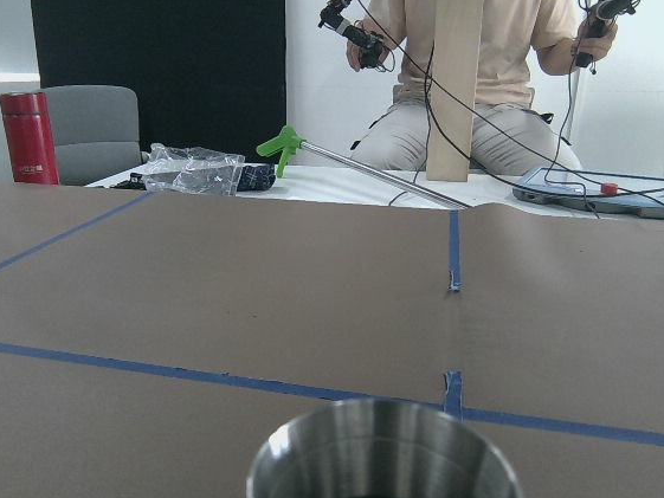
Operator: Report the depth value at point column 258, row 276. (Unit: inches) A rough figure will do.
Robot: About 19 inches.
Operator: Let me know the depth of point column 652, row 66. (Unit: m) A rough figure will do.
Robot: About 2.28 meters.
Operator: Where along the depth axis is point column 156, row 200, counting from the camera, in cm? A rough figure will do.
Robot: About 71 centimeters.
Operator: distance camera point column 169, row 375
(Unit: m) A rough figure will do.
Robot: About 0.34 meters.
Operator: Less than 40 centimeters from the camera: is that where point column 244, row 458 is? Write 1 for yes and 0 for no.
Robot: 1
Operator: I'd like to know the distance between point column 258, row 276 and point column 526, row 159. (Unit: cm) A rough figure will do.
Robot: About 115 centimeters.
